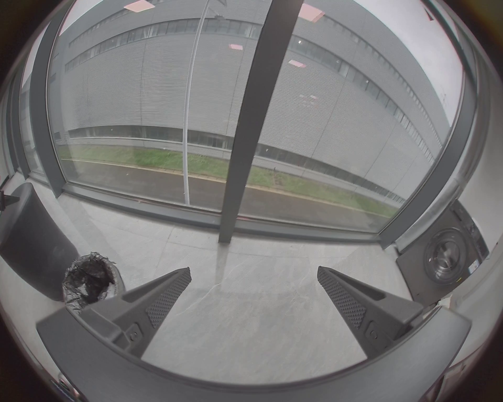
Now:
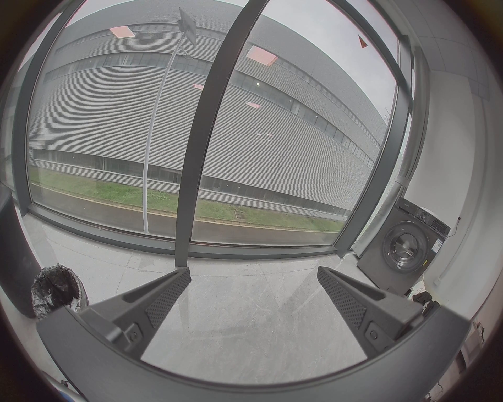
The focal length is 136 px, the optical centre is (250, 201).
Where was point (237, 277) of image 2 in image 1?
[280, 257]
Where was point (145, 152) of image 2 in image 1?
[183, 118]
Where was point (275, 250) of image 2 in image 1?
[321, 232]
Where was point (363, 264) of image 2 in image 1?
[402, 262]
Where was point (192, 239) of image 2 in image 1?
[238, 213]
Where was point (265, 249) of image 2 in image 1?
[311, 230]
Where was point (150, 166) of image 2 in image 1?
[190, 131]
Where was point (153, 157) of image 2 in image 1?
[192, 122]
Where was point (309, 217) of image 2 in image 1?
[364, 202]
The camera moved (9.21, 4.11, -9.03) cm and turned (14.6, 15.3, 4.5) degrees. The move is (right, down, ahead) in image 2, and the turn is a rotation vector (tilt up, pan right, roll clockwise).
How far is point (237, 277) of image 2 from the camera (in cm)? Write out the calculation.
Same point in image 1: (280, 257)
Lens distortion: too large to triangulate
Depth: about 72.0 cm
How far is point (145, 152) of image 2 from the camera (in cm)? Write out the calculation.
Same point in image 1: (183, 118)
Lens distortion: too large to triangulate
Depth: about 52.1 cm
